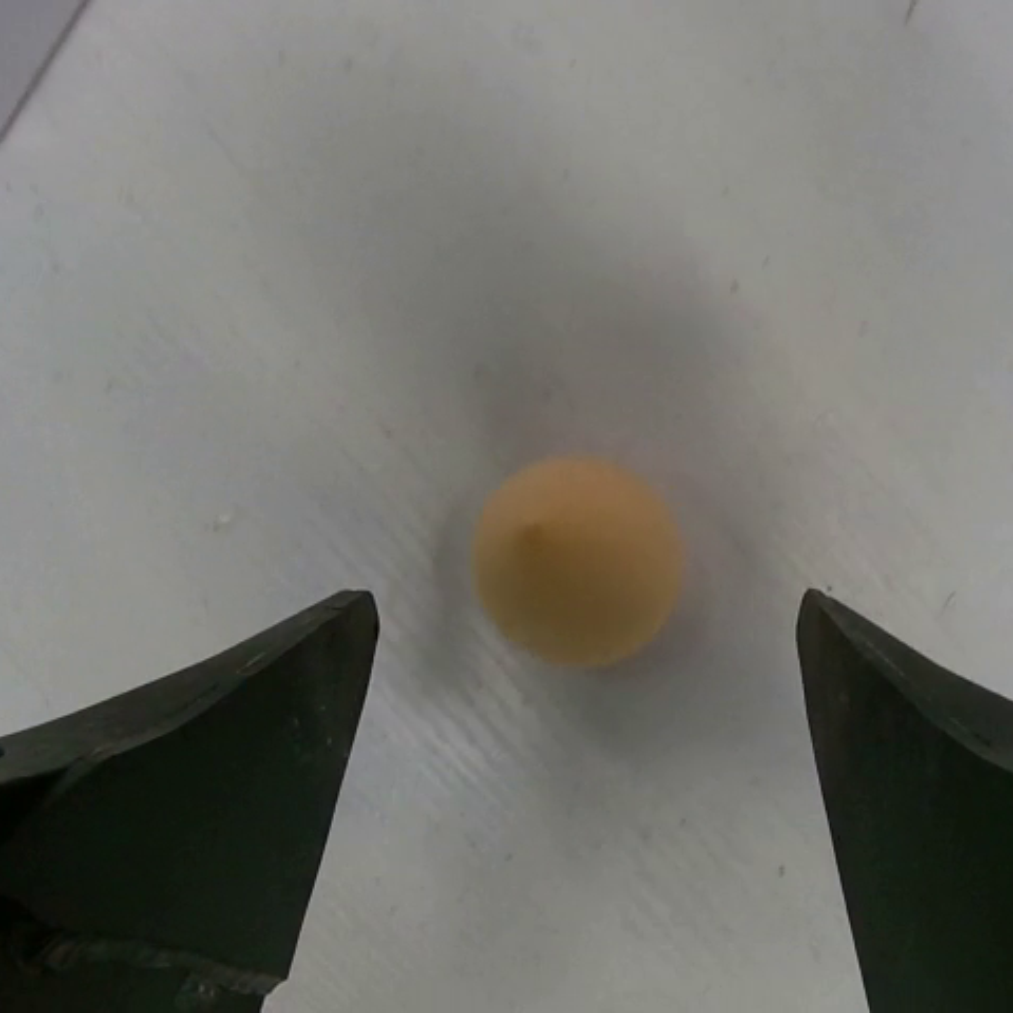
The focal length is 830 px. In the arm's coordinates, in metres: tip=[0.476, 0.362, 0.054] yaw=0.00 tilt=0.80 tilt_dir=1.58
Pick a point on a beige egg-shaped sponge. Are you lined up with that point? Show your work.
Beige egg-shaped sponge: at (579, 547)
Where the gripper would land, going straight down: (590, 587)
Offset right in the image ≈ -0.002 m
Offset up in the image ≈ 0.009 m
Image right, in the arm's axes = (cos(yaw), sin(yaw)) = (cos(0.00), sin(0.00)) = (1.000, 0.000)
Image up, in the arm's axes = (-sin(yaw), cos(yaw)) = (0.000, 1.000)
Move = offset right × image right + offset up × image up = -0.002 × (1.000, 0.000) + 0.009 × (0.000, 1.000) = (-0.002, 0.009) m
Target = tip + move = (0.476, 0.362) + (-0.002, 0.009) = (0.474, 0.371) m
Length of the move = √((-0.002)² + 0.009²) = 0.009 m
Lined up (within 0.02 m)? 0.009 < 0.02, so yes
